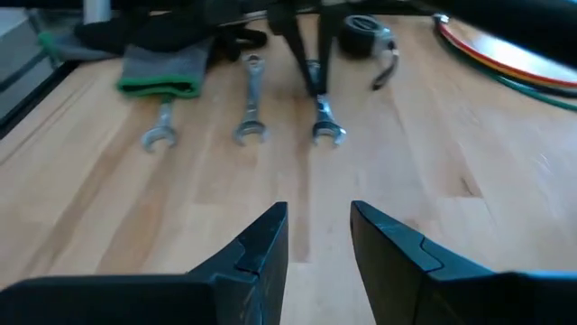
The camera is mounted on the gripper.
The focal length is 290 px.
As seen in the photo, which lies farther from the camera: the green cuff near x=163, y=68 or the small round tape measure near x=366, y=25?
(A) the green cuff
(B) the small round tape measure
B
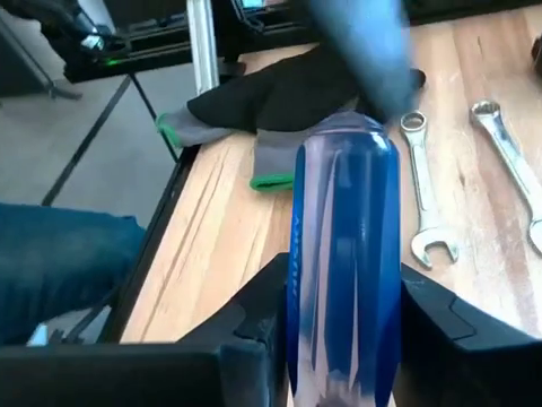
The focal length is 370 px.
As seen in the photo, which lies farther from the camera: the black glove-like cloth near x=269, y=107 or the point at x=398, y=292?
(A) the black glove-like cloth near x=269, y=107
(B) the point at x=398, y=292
A
